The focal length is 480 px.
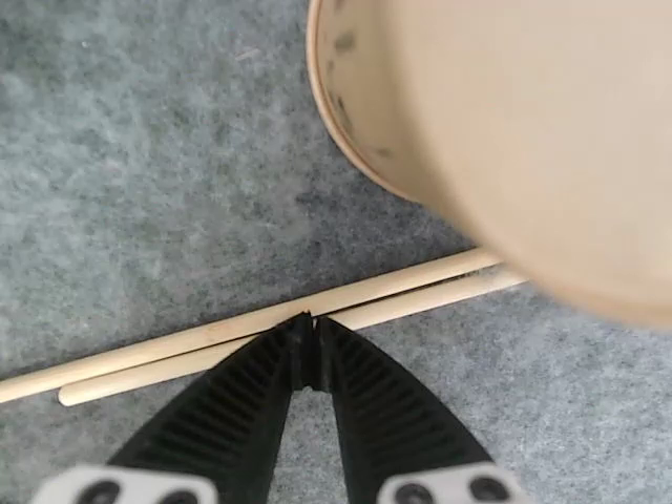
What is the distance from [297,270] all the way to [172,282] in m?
0.034

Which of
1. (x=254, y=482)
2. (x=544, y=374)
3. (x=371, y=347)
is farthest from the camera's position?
(x=544, y=374)

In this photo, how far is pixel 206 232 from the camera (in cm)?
13.0

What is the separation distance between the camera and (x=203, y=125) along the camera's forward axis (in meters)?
0.119

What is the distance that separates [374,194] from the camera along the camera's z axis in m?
0.128

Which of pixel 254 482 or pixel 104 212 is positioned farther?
pixel 104 212

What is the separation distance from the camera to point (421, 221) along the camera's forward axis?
13.1 cm

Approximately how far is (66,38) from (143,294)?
6.7cm

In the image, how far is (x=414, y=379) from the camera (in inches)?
4.03

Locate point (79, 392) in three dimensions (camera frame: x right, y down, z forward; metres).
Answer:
(-0.072, 0.041, 0.137)

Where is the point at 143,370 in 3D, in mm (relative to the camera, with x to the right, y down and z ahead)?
(-54, 35, 136)

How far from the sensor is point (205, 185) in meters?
0.124

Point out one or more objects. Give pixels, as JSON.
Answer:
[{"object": "paper cup", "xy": [504, 126]}]

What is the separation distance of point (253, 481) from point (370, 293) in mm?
60

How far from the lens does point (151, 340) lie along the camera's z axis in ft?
0.445

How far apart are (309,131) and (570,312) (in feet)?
0.306

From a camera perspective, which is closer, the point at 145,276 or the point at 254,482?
the point at 254,482

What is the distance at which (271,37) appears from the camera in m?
0.115
